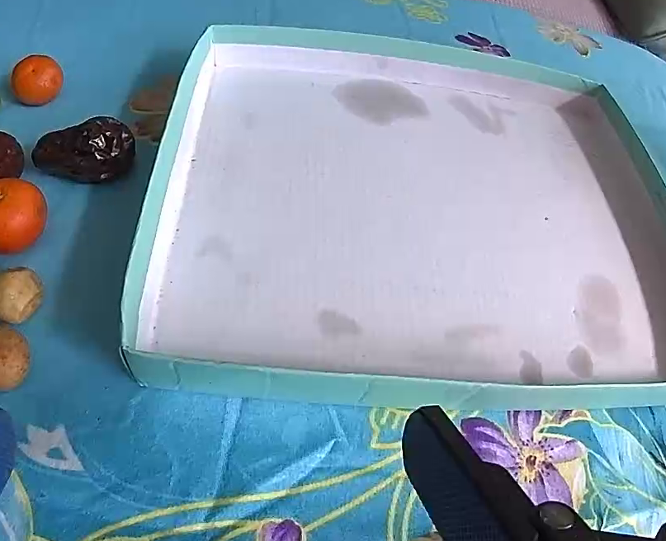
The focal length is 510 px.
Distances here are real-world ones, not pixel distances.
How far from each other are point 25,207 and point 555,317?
0.255m

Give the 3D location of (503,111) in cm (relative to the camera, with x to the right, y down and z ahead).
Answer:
(12.2, -10.6, 32.3)

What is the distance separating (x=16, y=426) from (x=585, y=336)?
25.5 centimetres

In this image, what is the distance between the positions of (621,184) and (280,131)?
0.229m

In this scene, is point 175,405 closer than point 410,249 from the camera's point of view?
Yes

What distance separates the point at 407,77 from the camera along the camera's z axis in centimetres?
32.3

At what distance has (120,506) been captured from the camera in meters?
0.152

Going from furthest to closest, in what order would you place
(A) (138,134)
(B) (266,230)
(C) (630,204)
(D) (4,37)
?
(D) (4,37) → (C) (630,204) → (A) (138,134) → (B) (266,230)

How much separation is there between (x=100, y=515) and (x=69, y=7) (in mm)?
401

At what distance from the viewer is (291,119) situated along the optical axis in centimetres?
28.4

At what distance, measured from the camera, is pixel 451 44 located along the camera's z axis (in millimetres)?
370

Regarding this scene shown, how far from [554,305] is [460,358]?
0.205ft

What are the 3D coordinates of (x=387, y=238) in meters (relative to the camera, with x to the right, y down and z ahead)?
(0.026, -0.015, 0.240)

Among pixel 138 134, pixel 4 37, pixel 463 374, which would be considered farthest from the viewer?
pixel 4 37

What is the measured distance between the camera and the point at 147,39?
1.074 feet

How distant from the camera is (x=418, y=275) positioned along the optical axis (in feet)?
0.756

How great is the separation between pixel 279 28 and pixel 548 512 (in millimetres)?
299

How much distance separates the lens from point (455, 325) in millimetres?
219

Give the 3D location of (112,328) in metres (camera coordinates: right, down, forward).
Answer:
(-0.091, 0.025, 0.195)

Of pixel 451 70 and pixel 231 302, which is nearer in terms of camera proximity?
pixel 231 302

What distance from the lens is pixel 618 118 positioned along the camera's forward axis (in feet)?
1.008

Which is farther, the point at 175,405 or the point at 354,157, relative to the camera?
the point at 354,157

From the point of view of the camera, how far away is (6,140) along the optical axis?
21.7 centimetres
